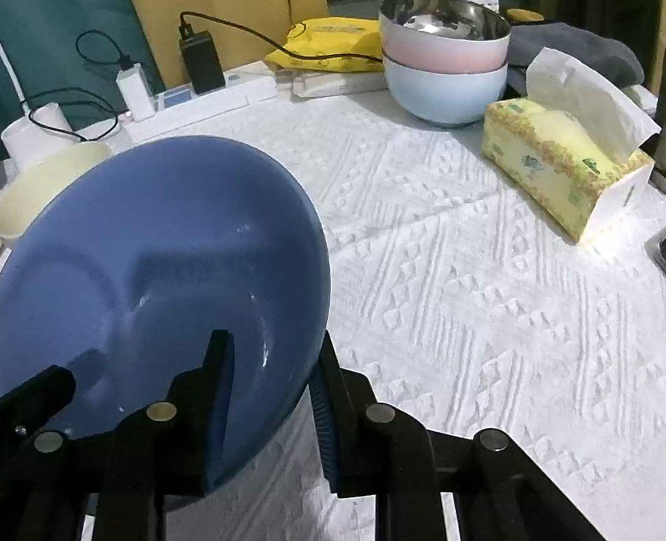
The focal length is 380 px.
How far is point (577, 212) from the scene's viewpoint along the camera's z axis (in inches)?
8.19

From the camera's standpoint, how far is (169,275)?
0.630 ft

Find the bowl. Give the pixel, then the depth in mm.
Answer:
[158,288], 192 mm

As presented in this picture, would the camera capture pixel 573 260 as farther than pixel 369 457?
Yes

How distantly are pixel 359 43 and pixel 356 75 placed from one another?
0.118 feet

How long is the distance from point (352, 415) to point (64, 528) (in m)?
0.068

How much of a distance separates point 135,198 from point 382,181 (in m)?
0.181

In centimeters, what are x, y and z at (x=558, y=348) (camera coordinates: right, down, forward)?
(12.8, 4.5, 18.4)

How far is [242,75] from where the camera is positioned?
39.7 cm

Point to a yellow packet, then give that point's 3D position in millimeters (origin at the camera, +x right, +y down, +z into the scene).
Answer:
[330, 42], at (5, -242, 355)

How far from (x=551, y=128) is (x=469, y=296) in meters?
0.131

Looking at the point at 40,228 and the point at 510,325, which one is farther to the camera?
the point at 510,325

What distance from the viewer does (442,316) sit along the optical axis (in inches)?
8.17

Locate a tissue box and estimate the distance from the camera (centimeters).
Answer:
(569, 159), 20.3 centimeters

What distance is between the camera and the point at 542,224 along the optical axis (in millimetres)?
239

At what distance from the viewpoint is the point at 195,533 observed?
0.454ft

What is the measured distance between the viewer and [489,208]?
0.253 metres

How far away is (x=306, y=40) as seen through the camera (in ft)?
1.182

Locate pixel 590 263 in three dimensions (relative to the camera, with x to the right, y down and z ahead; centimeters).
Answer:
(17.6, -0.1, 21.3)

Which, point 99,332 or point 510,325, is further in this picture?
point 510,325
